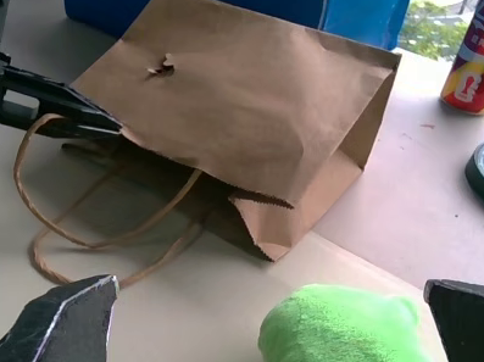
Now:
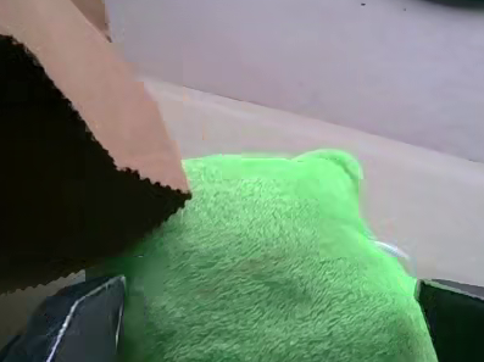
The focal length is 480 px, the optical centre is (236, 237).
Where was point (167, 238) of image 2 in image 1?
[316, 321]
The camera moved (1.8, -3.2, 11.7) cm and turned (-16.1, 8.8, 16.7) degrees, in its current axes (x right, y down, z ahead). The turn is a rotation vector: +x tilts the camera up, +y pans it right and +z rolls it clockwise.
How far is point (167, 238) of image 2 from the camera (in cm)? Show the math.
Match in image 1: (316, 321)
Lens distortion: small
Corrected for the turn = (316, 321) rotated by (16.1, -8.8, -16.7) degrees = (243, 171)
Shift in x = 243 - 167 = 76 px
Pixels from centre = 243 - 236 = 7 px
Depth = (focal length · move right - pixels from centre · move ahead) / shift = (480 · 1.8 - 7 · 11.7) / 76 = (864 - 81.9) / 76 = 782.1 / 76 = 10.3 cm
